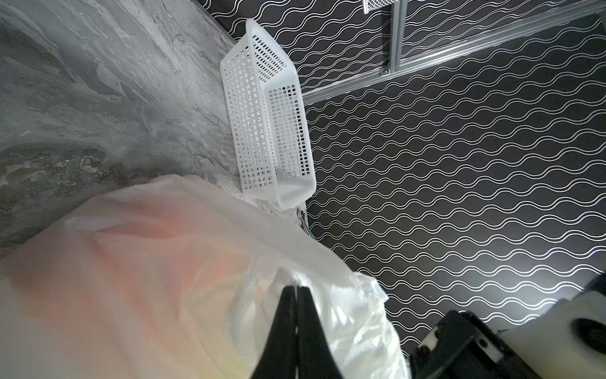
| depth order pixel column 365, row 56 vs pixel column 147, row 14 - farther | Pixel column 365, row 56. |
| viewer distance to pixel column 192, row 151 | 35 cm. |
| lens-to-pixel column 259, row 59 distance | 50 cm. |
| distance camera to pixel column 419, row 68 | 77 cm. |
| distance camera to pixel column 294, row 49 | 64 cm. |
